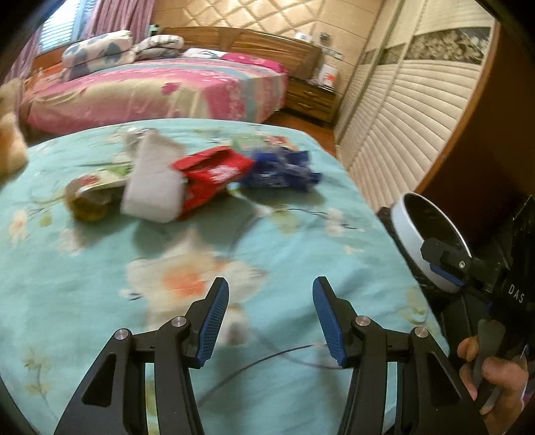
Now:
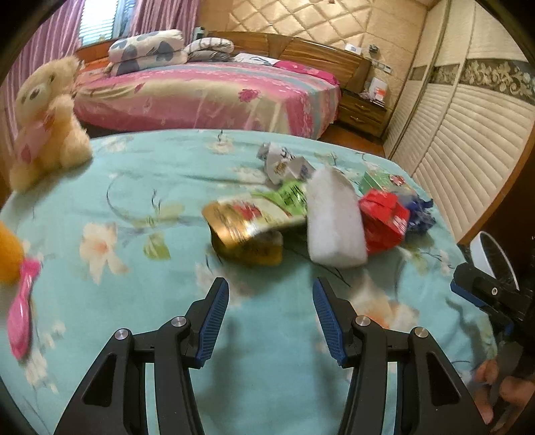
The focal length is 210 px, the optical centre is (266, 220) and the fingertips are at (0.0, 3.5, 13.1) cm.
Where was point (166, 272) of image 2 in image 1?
[47, 233]
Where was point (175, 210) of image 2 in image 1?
[63, 192]
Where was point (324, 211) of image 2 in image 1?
[134, 170]
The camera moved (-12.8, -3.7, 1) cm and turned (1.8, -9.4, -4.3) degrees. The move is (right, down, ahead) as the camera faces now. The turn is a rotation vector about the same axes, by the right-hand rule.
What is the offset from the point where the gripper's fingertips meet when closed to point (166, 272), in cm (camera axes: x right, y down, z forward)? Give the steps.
Same point in image 1: (47, 233)
Lens distortion: too large to triangulate
Depth by eye ~ 14.5 cm
Right of the camera ~ -7.7 cm
Down from the camera ~ 4.0 cm
Offset = (right, down, depth) - fingertips = (-7.7, 4.0, 14.5) - (0.0, 3.5, 13.1) = (-7.7, 0.5, 1.4) cm
Between the fingers? no
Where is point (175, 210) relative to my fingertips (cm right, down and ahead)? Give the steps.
Same point in image 1: (63, 192)
Lens distortion: too large to triangulate
Depth by eye ~ 19.2 cm
Right of the camera ~ -9.0 cm
Down from the camera ~ -1.0 cm
Offset = (right, down, depth) - fingertips = (-9.0, -1.0, 19.2) - (0.0, 3.5, 13.1) = (-9.0, -4.5, 6.1) cm
Between the fingers? no
